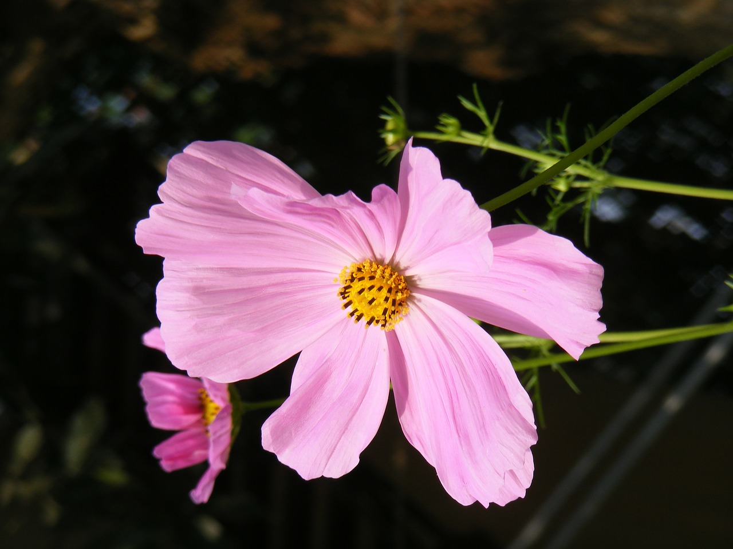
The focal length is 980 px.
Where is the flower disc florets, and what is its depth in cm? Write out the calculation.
Pixel: (374, 293)
Edges: (342, 269), (402, 316)
Size in pixels = √((402 − 342)² + (316 − 269)²) = 76 px
Actual size ≈ 1.3 cm
Distance from the camera = focal length × actual size / size in pixels = 980 × 1.3 / 76 = 16.8 cm
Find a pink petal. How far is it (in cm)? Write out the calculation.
Pixel: (461, 404)
Edges: (413, 300), (507, 502)
Size in pixels = √((507 − 413)² + (502 − 300)²) = 223 px
Actual size ≈ 3.6 cm
Distance from the camera = focal length × actual size / size in pixels = 980 × 3.6 / 223 = 15.8 cm
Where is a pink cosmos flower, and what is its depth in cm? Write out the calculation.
Pixel: (363, 310)
Edges: (140, 222), (576, 357)
Size in pixels = √((576 − 140)² + (357 − 222)²) = 456 px
Actual size ≈ 7.3 cm
Distance from the camera = focal length × actual size / size in pixels = 980 × 7.3 / 456 = 15.7 cm
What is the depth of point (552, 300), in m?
0.141
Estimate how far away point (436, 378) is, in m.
0.165
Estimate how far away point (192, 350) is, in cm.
15.3
